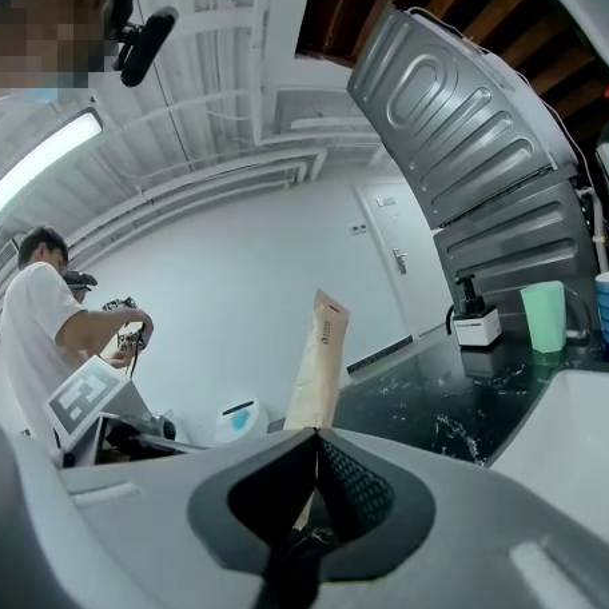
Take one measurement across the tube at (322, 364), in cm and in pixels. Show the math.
Physical size ~ 3.2 cm
Endpoints: (302, 359), (340, 369)
Size in pixels = sqrt((340 - 302)**2 + (369 - 359)**2) = 39 px
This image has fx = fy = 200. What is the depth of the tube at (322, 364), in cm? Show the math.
Distance from the camera = focal length * physical size / size in pixels = 200 * 3.2 / 39 = 16.4 cm
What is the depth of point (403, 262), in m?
2.268
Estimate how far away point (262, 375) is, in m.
1.892
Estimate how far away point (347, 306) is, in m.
2.096
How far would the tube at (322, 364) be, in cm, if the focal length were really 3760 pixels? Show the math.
Distance from the camera = focal length * physical size / size in pixels = 3760 * 3.2 / 39 = 308.5 cm
